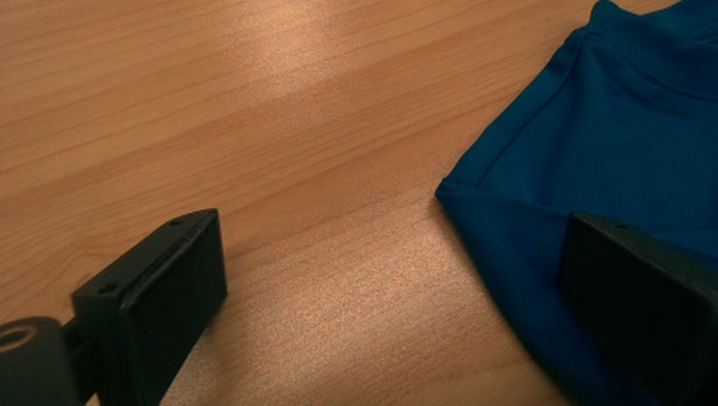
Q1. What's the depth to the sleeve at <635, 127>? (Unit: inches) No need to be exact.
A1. 5

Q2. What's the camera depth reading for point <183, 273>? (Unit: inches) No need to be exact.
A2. 3

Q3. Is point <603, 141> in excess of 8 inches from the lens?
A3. No.

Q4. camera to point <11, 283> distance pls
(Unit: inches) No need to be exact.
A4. 4

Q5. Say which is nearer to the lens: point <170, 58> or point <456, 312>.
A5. point <456, 312>

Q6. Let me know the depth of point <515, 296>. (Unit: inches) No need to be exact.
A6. 4

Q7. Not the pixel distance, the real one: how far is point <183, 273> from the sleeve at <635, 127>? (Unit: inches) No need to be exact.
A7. 6

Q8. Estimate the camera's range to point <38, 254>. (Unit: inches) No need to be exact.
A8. 4

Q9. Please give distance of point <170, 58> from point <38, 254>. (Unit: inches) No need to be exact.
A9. 3

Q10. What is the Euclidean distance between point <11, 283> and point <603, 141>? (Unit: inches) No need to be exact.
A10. 7

